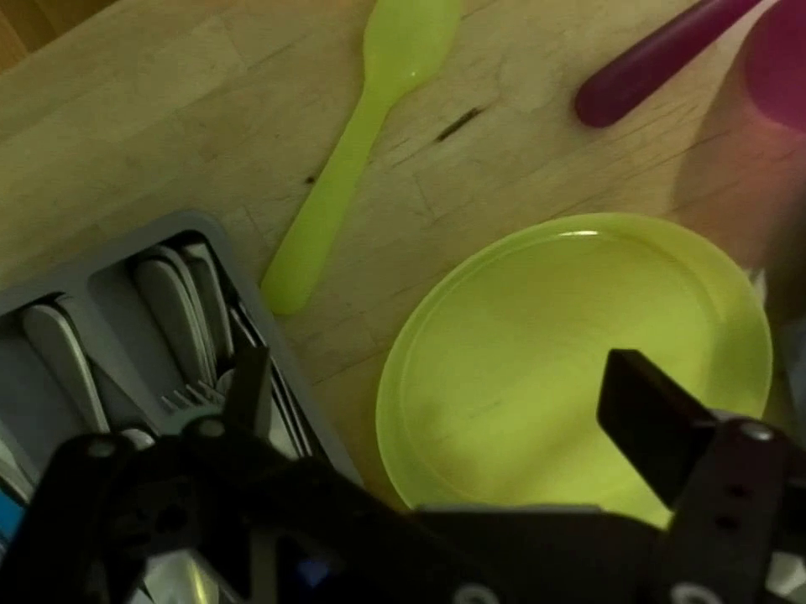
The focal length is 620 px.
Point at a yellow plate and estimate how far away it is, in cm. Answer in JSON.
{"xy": [556, 336], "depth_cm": 29.8}
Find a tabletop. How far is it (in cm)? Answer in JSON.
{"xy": [152, 151], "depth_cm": 25.9}
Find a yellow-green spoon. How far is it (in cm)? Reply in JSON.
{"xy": [347, 181], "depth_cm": 26.6}
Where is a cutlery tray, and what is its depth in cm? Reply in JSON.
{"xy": [5, 365], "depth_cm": 26.5}
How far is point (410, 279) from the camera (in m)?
0.28
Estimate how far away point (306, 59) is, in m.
0.25
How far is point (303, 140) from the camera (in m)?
0.26
